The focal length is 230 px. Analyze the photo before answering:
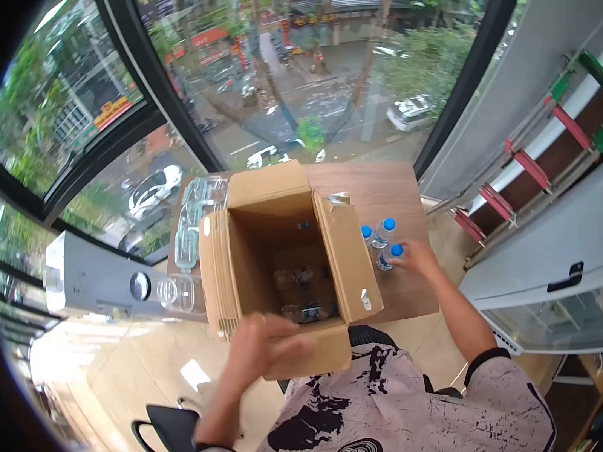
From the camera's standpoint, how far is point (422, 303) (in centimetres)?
68.2

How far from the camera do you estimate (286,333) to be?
31.7 cm

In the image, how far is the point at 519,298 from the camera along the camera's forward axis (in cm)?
87.8

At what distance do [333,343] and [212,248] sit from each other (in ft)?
0.86

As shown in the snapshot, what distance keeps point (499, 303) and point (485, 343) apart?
1.01 meters

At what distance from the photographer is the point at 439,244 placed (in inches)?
55.30

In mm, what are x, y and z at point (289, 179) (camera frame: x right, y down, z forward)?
(-24, -86, 426)

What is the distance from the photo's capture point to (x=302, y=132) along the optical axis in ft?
20.08

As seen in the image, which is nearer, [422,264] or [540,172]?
[422,264]

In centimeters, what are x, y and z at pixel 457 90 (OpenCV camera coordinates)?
(64.5, -57.3, 69.0)

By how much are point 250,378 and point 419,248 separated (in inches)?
17.11

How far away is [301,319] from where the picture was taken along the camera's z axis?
62.7cm

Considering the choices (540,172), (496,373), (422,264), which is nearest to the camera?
(496,373)

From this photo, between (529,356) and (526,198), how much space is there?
106.2cm

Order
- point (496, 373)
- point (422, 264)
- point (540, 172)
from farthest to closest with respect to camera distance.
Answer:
point (540, 172) → point (422, 264) → point (496, 373)

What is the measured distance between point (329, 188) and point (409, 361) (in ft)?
2.02

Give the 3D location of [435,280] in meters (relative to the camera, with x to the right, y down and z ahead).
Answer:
(0.262, 0.114, 0.397)

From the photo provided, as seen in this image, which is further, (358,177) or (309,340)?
(358,177)

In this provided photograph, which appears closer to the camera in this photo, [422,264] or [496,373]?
[496,373]

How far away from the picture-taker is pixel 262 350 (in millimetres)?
280

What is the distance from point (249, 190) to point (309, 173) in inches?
19.31

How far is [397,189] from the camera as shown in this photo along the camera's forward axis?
768 millimetres

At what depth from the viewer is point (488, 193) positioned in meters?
0.90
